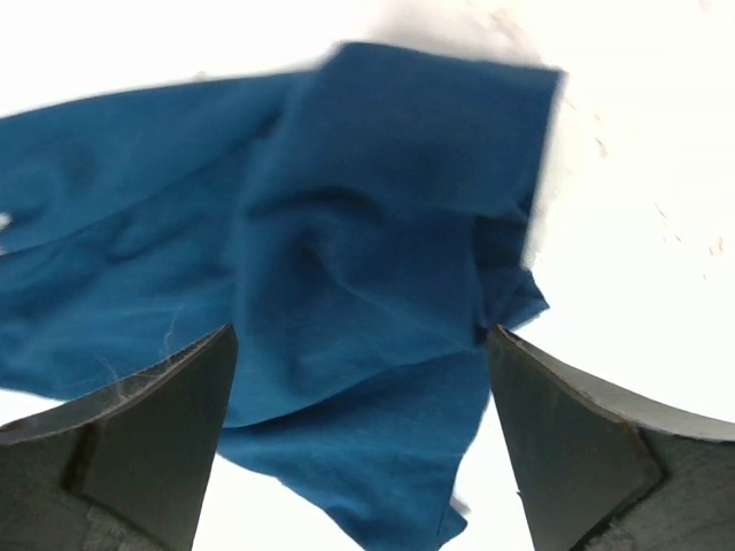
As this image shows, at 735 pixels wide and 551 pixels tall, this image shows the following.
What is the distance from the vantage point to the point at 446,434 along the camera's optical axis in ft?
0.629

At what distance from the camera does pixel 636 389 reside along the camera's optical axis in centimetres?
18.0

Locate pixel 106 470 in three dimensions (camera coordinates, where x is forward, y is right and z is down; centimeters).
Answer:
(7.5, -4.4, 3.2)

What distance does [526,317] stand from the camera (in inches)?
6.59

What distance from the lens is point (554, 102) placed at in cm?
14.4

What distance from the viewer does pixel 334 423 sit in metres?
0.191

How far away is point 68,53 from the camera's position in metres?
0.182

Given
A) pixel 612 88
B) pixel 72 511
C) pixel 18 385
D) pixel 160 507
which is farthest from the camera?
pixel 18 385

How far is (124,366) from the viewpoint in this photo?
0.216 metres

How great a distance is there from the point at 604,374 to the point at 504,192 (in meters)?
0.089

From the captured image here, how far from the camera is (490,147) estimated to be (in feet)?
0.486

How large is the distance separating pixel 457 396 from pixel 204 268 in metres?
0.118

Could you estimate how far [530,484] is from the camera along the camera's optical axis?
0.110 metres

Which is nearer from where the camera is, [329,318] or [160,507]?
[160,507]

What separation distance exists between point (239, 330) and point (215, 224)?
0.047m

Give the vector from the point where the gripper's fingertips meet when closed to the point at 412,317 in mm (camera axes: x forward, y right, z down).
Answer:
(9, 19, -6)

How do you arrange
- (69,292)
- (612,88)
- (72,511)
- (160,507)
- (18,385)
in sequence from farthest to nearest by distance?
(18,385), (69,292), (612,88), (160,507), (72,511)

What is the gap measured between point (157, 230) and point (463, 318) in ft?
0.419

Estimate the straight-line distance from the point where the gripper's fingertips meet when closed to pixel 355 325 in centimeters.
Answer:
2.5

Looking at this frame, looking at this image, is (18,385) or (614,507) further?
(18,385)

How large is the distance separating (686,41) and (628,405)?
0.130m

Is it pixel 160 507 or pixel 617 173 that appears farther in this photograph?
pixel 617 173

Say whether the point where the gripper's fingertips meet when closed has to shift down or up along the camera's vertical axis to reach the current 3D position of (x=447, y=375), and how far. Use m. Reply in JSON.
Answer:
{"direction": "down", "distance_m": 0.020}

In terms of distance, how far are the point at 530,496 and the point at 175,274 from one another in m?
0.153

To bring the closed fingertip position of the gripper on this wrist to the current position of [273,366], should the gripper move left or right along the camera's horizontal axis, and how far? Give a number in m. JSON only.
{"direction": "left", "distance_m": 0.033}

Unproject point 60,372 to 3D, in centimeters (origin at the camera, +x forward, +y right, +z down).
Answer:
(22.4, -15.4, 4.8)

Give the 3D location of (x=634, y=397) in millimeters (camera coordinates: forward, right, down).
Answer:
(87, 53, 24)
